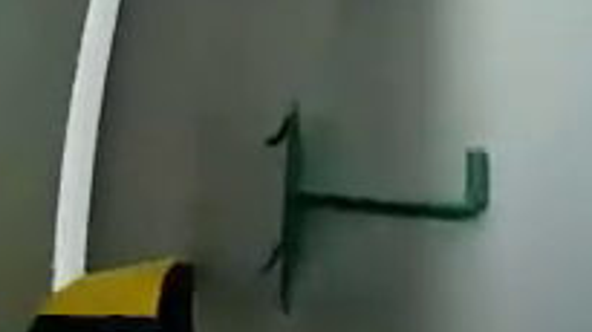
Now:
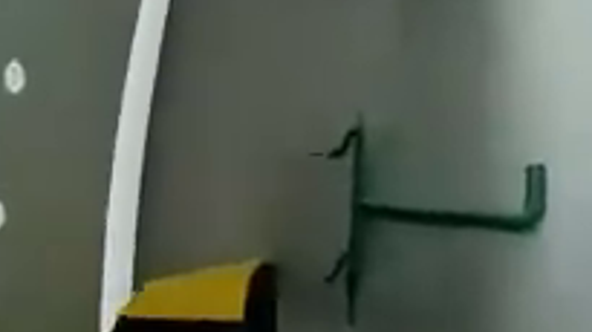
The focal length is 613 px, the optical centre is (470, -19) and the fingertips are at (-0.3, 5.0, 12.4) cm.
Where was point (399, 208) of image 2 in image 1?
[336, 196]
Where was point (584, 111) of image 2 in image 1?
[533, 95]
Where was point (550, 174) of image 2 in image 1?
[493, 160]
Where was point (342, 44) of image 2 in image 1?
[283, 31]
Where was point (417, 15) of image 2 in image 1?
[357, 1]
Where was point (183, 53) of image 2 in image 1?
[134, 43]
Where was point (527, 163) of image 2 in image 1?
[468, 149]
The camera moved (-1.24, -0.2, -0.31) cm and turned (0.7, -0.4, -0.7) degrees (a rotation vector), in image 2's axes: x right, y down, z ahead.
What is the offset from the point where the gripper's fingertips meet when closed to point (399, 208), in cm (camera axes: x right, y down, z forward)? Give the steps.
In image 1: (336, 196)
Lens distortion: too large to triangulate
Depth ≈ 12.7 cm
Right of the camera ≈ -1.6 cm
Down from the camera ≈ 5.0 cm
From the fingertips = (right, down, depth) - fingertips = (-1.6, 5.0, 12.7) - (-0.3, 5.0, 12.4) = (-1.3, 0.0, 0.3) cm
Between the fingers? yes
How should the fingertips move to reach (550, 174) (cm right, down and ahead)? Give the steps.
In image 1: (493, 160)
Lens distortion: small
Corrected for the turn = (493, 160) rotated by (-0.7, 0.4, 0.7) degrees = (495, 169)
Shift in x = 495 - 550 = -55 px
Pixels from centre = 495 - 470 = 25 px
Depth = (focal length * move right - pixels from centre * move ahead) / shift = (613 * (-1.24) - 25 * (-0.31)) / (-55) = (-760.12 - (-7.75)) / (-55) = -752.37 / (-55) = 13.7 cm
Right of the camera ≈ 1.9 cm
Down from the camera ≈ 4.5 cm
From the fingertips = (right, down, depth) - fingertips = (1.9, 4.5, 13.7) - (-0.3, 5.0, 12.4) = (2.2, -0.5, 1.3) cm
Between the fingers? maybe
